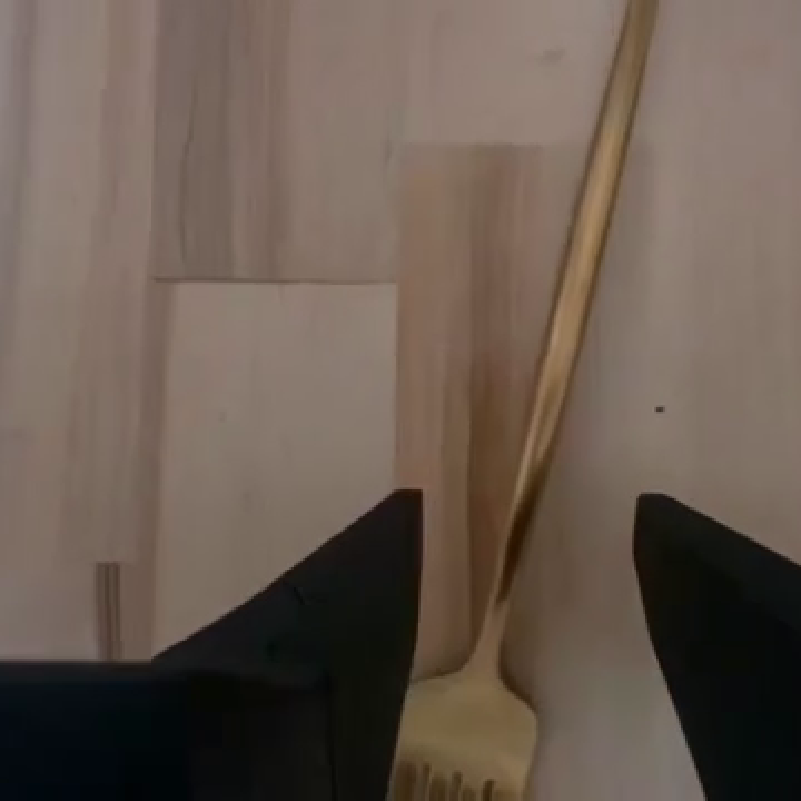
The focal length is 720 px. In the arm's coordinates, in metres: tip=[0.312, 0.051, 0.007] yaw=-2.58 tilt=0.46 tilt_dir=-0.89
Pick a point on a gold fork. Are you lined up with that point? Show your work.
Gold fork: pixel (544, 446)
Spot straight below the gripper: (540, 526)
Error right in the image ≈ 0.001 m
Error up in the image ≈ 0.015 m
Image right, in the arm's axes = (cos(yaw), sin(yaw)) = (cos(-2.58), sin(-2.58)) = (-0.846, -0.533)
Image up, in the arm's axes = (-sin(yaw), cos(yaw)) = (0.533, -0.846)
Move = error right · image right + error up · image up = 0.001 · (-0.846, -0.533) + 0.015 · (0.533, -0.846) = (0.007, -0.013) m
Goal = tip + move = (0.312, 0.051) + (0.007, -0.013) = (0.319, 0.038) m
Length of the move = √(0.007² + (-0.013)²) = 0.015 m
Lined up (within 0.02 m)? 0.015 < 0.02, so yes
